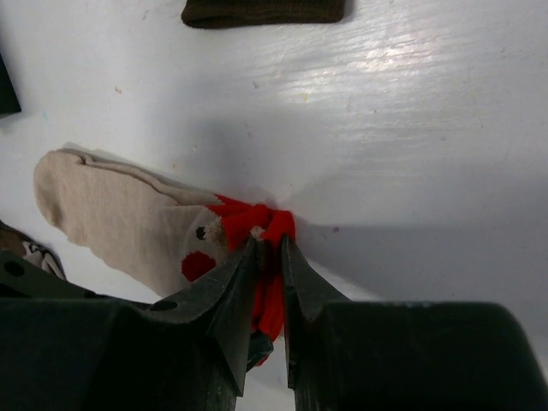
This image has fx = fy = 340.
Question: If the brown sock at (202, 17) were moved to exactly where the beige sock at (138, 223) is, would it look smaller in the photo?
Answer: yes

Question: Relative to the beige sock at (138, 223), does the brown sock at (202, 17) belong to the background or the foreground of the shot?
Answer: the foreground

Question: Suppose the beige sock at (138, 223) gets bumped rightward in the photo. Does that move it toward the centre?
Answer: yes

